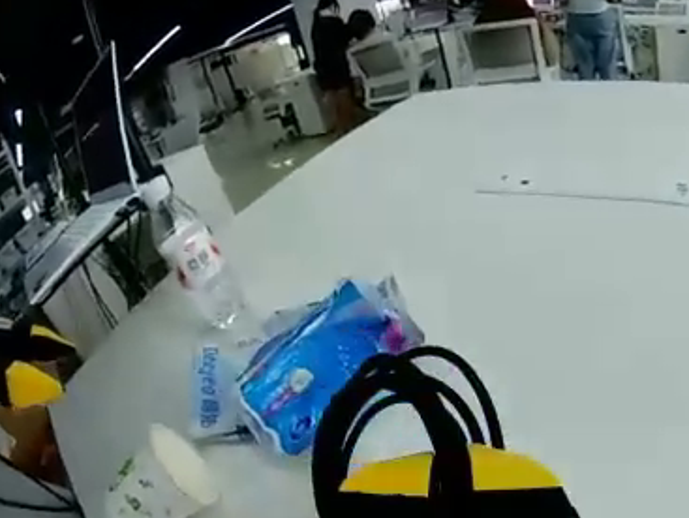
point column 421, row 44 distance from lens (m):
3.41
measured depth of point column 567, row 49 (m):
2.10
point column 385, row 426 depth from viewpoint (m):
0.25
point column 352, row 0 camera range (m):
3.80
lens-to-point column 590, row 111 distance (m):
0.59
point column 612, row 34 depth from viewpoint (m):
1.88
depth reading for point column 137, row 361 (m):
0.45
point-to-point distance point column 421, row 44–point column 590, row 111 (m):
3.37
